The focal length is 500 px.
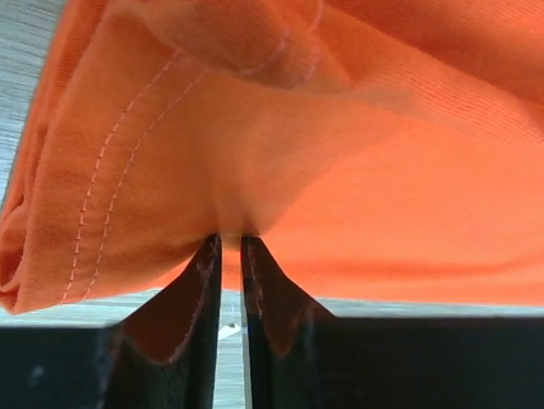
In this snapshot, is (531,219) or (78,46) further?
(531,219)

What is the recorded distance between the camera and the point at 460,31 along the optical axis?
0.354 feet

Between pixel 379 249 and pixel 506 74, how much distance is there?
0.074 meters

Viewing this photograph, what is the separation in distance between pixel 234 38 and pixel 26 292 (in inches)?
3.29

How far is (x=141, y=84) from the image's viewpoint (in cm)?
9.6

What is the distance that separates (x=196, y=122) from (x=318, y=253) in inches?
3.02

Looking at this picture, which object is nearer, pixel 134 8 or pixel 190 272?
pixel 134 8

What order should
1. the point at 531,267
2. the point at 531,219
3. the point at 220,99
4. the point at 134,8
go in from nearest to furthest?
the point at 134,8 < the point at 220,99 < the point at 531,219 < the point at 531,267

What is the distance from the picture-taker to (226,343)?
0.714ft

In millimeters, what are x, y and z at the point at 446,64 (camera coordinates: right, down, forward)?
(39, -31, 113)

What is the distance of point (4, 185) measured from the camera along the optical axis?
109mm

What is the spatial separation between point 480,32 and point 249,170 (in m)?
0.060

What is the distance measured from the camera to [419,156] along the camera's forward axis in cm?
13.5

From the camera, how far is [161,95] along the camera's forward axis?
0.324ft

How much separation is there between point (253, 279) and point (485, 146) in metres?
0.076

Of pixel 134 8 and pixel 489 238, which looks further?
pixel 489 238

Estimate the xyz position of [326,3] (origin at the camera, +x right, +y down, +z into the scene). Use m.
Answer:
(0.010, -0.039, 0.095)

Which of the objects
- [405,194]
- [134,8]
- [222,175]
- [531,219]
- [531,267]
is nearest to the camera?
[134,8]

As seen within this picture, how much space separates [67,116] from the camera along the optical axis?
0.096 meters

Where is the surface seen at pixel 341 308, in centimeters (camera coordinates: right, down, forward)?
(2.9, 4.4, 21.5)

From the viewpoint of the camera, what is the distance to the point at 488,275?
0.700 feet

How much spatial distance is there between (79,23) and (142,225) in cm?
5.8

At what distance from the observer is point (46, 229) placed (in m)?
0.114
